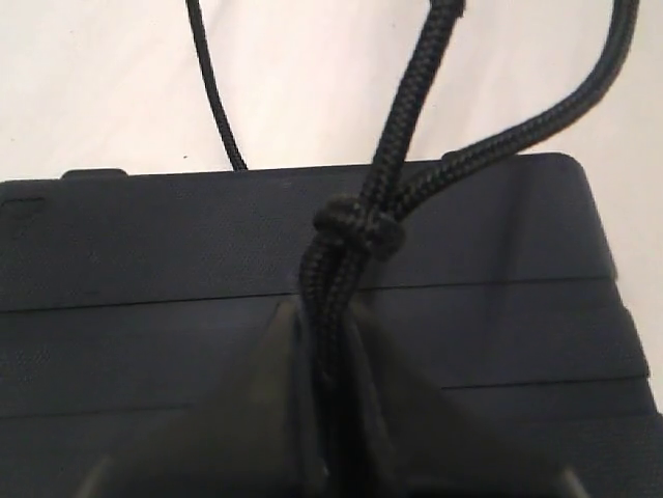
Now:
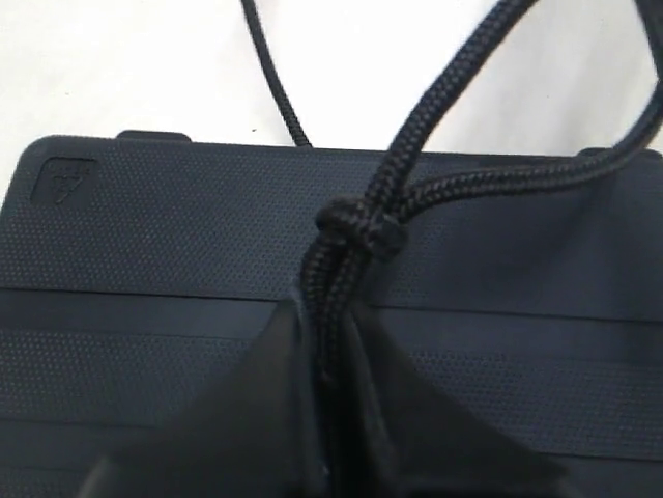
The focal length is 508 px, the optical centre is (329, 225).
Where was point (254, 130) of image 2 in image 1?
[185, 156]
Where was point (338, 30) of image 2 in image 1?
[254, 62]
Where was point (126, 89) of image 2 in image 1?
[67, 130]
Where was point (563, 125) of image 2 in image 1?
[448, 131]
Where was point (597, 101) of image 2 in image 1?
[475, 108]
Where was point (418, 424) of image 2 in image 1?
on the gripper
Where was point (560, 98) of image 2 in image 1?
[445, 108]
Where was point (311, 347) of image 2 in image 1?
on the gripper
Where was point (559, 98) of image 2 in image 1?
[444, 108]
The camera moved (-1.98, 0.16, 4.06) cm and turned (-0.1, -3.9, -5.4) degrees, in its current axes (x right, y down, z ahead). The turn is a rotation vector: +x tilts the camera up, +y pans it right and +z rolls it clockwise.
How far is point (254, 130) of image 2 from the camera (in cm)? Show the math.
Match in image 1: (185, 156)
Lens distortion: small
Without the rotation = (185, 156) rotated by (0.1, 3.9, 5.4) degrees = (229, 145)
Disparity in x = 229 - 254 = -25 px
Pixels from centre = 229 - 329 = -100 px
Depth = (focal length · move right - pixels from centre · move ahead) / disparity = (508 · (-1.98) - (-100) · 4.06) / (-25) = (-1005.84 - (-406)) / (-25) = -599.84 / (-25) = 24.0 cm
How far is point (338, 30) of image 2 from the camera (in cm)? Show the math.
Match in image 1: (254, 62)
Lens distortion: small
Without the rotation = (254, 62) rotated by (0.1, 3.9, 5.4) degrees = (305, 57)
Disparity in x = 305 - 338 = -33 px
Pixels from centre = 305 - 329 = -24 px
Depth = (focal length · move right - pixels from centre · move ahead) / disparity = (508 · (-1.98) - (-24) · 4.06) / (-33) = (-1005.84 - (-97.44)) / (-33) = -908.4 / (-33) = 27.5 cm
